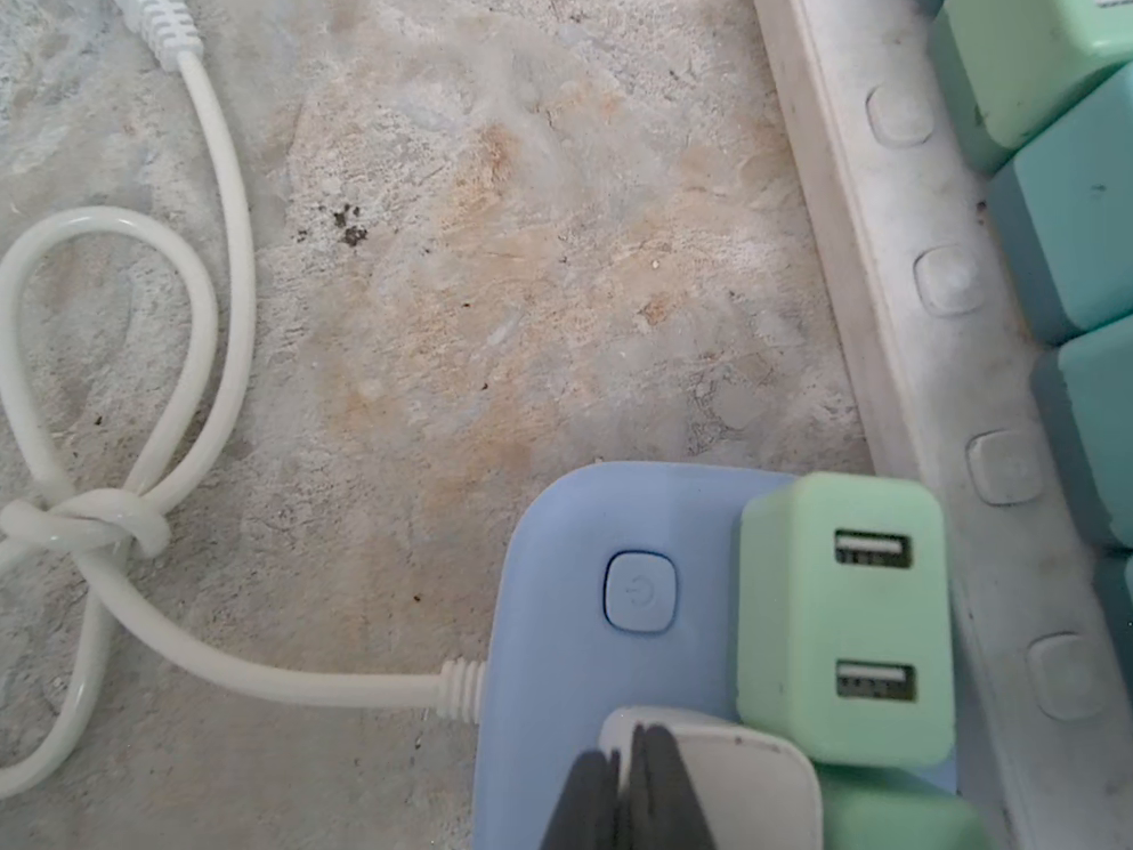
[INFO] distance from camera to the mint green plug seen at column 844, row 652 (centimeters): 12
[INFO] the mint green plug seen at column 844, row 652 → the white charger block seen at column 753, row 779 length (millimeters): 24
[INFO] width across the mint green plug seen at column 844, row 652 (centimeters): 3
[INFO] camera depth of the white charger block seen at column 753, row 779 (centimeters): 10
